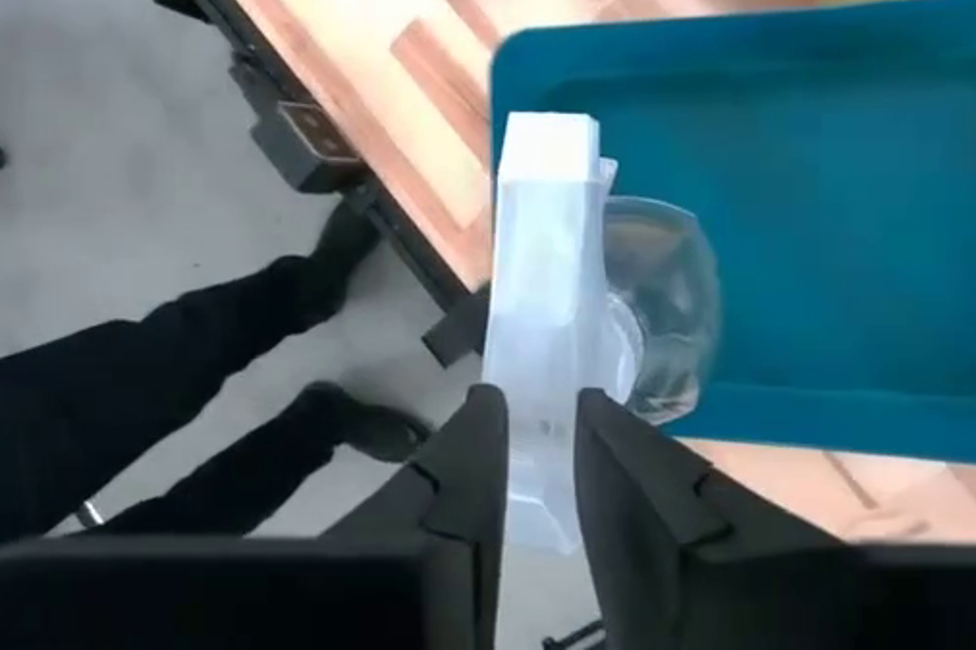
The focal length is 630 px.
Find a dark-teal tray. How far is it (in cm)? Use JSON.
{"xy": [868, 170], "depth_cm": 30.8}
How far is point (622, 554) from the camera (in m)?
0.078
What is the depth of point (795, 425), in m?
0.298
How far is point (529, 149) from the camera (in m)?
0.118
